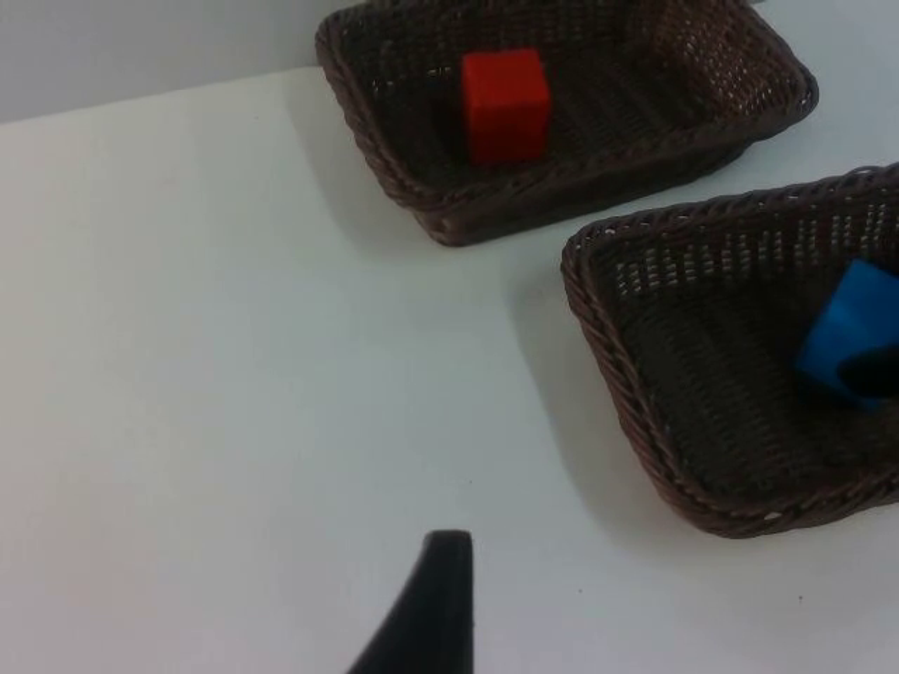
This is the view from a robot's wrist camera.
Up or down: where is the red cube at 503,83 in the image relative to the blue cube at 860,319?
Up.
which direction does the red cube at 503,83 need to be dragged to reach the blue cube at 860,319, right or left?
Right.
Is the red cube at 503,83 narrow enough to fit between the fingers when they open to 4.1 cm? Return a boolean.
False
